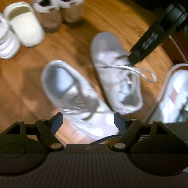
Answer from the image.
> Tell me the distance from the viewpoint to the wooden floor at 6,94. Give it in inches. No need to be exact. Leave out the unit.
10
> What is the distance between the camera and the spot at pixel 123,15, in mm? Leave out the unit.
373
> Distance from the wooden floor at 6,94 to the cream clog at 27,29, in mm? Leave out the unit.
210
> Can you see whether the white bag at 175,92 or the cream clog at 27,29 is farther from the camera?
white bag
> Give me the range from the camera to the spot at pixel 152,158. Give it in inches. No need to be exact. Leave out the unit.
2
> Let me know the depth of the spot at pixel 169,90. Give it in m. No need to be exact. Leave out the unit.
0.39
